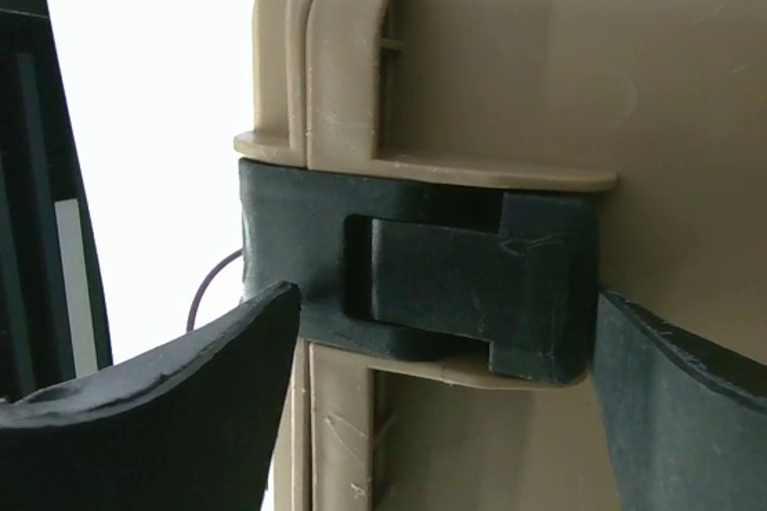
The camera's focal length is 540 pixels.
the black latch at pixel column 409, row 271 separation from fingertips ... 1.4 centimeters
